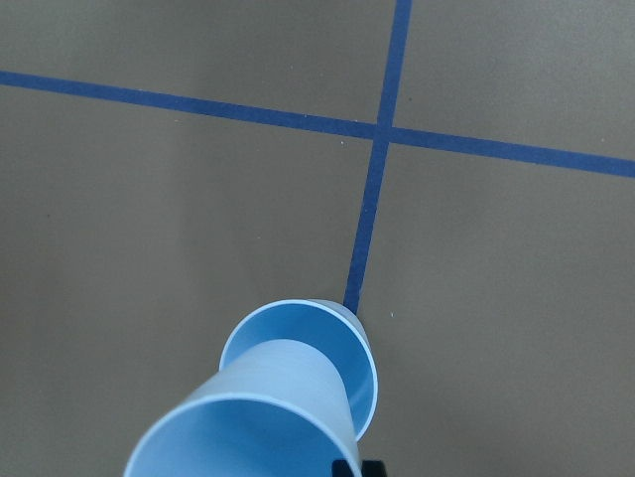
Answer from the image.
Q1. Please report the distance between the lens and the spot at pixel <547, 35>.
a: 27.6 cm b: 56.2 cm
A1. a

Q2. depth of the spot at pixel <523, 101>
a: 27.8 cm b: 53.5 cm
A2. a

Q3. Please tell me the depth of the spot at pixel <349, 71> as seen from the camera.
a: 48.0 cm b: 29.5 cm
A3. b

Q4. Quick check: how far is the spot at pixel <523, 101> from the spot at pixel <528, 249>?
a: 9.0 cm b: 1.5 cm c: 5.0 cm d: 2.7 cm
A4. a

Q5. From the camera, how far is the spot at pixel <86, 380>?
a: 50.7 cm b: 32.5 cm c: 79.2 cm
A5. b

